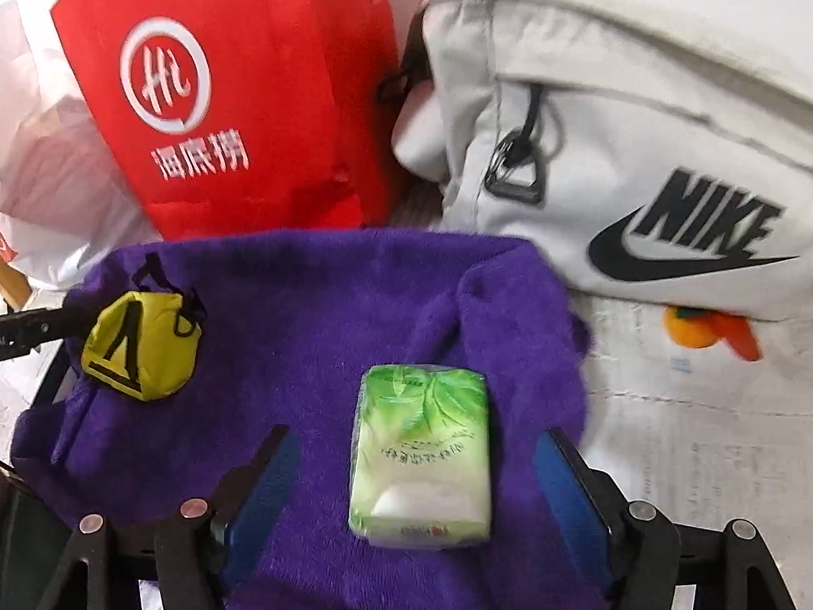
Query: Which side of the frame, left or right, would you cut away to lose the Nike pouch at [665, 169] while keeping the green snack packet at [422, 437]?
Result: right
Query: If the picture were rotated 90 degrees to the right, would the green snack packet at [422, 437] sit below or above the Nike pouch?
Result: above
